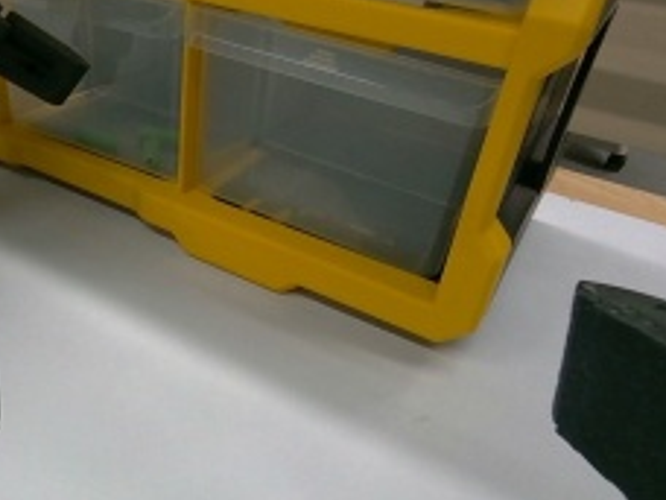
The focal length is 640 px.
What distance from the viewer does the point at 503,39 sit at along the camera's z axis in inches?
7.65

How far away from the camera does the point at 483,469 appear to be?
208 millimetres

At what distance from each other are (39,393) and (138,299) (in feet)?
0.200

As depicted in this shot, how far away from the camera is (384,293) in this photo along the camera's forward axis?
244 mm

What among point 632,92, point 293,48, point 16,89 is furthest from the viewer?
point 632,92

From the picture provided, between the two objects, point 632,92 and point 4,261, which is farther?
point 632,92

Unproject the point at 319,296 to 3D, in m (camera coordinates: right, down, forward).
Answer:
(-0.006, 0.020, 0.270)

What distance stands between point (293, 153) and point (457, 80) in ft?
0.239

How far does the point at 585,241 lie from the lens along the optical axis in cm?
34.8

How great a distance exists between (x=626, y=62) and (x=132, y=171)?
1.127 m

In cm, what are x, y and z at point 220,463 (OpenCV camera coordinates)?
(-3.4, 6.5, 19.0)

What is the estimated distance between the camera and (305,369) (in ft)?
0.759

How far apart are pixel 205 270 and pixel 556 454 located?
0.150 meters

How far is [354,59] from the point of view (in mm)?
216

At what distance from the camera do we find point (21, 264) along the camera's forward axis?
0.254 meters

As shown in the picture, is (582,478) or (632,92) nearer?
(582,478)

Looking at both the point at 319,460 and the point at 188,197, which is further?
the point at 188,197

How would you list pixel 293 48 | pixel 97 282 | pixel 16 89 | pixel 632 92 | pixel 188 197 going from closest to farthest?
pixel 293 48 < pixel 97 282 < pixel 188 197 < pixel 16 89 < pixel 632 92

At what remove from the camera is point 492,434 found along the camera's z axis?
0.221 meters

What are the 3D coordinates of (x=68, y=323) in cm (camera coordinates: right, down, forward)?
(-10.1, 2.8, 23.0)

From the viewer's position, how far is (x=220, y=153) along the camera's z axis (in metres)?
0.268

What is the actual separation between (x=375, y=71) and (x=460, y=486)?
0.133m

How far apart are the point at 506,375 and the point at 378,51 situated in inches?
4.97
